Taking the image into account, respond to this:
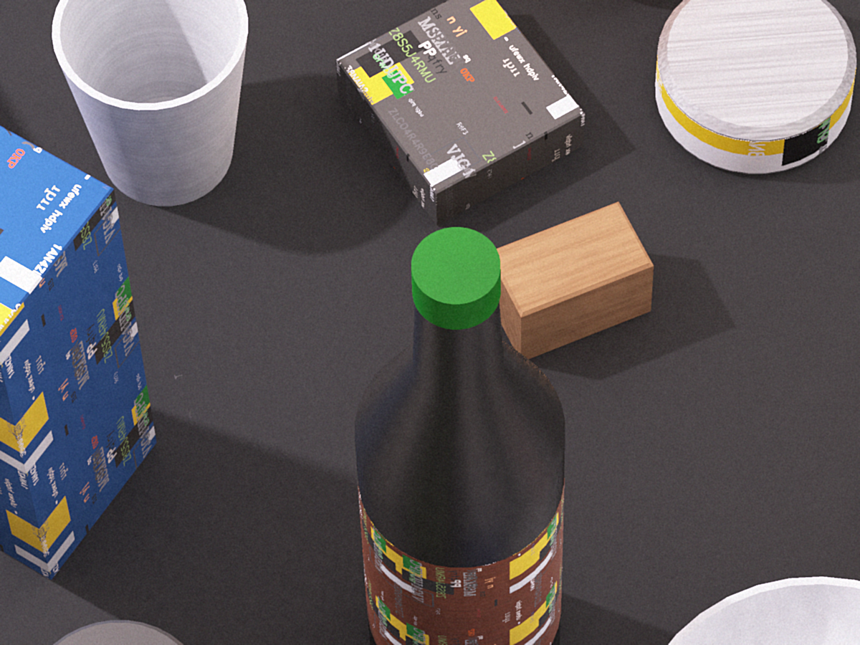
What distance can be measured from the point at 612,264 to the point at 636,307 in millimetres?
33

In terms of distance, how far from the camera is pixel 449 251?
4.254ft

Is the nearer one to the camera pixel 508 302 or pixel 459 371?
pixel 459 371

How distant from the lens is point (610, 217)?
160.8 cm

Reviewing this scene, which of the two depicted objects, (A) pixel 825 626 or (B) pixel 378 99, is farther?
(B) pixel 378 99

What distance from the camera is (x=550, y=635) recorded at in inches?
59.16

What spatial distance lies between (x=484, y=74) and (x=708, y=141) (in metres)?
0.100

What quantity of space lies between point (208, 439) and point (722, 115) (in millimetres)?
257

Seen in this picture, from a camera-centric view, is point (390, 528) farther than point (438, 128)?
No

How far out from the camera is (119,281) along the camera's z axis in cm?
148.0

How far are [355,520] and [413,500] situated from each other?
21.3 cm

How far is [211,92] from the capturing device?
158.1 cm

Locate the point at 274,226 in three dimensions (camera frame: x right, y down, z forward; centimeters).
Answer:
(-6.7, -4.1, 165.5)

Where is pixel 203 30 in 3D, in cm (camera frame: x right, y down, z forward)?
(-9.6, -12.4, 164.2)

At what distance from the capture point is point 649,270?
1.599m

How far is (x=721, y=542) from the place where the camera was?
5.172 ft

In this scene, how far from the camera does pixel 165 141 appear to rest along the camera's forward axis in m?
1.602
